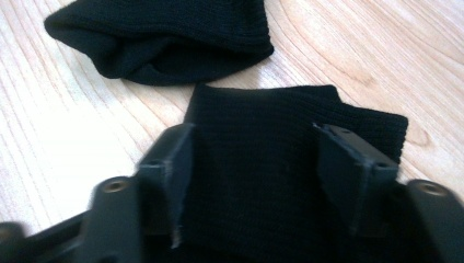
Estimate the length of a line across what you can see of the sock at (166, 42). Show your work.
Real size ≈ 9.2 cm
Edge pixels: (64, 42), (269, 42)
Size in the image = 269 - 64 = 205 px
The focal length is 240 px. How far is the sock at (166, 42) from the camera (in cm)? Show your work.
Depth = focal length * real size / size in the image = 240 * 9.2 / 205 = 10.8 cm
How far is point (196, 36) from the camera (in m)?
0.108
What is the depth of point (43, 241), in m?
0.056
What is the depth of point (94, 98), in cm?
12.0
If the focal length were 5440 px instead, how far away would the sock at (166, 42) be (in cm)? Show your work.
Depth = focal length * real size / size in the image = 5440 * 9.2 / 205 = 244.1 cm
